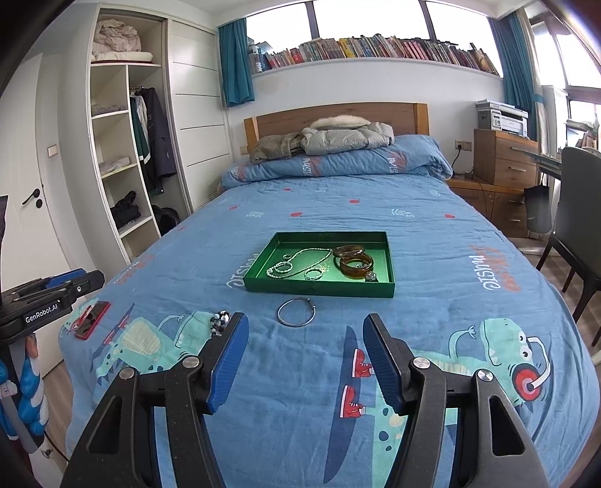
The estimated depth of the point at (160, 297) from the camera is fifty-one centimetres.
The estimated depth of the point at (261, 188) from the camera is one hundred thirty-four centimetres.
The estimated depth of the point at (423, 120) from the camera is one hundred forty-four centimetres.
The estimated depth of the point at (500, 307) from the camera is thirty-two centimetres.
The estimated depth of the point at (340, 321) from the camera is thirty-eight centimetres.
